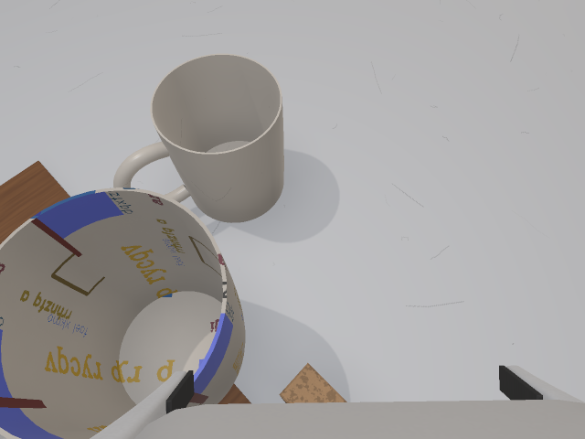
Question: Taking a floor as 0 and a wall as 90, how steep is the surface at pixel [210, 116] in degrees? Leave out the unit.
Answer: 89

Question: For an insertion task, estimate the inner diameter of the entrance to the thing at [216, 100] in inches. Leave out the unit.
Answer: 3.0

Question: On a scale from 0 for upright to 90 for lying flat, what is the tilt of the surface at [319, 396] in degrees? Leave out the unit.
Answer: 90

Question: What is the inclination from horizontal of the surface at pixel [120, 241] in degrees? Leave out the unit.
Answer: 88

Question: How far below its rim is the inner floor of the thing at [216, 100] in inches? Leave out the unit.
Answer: 3.4

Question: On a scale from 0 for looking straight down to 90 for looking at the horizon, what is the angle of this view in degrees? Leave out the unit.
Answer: 27

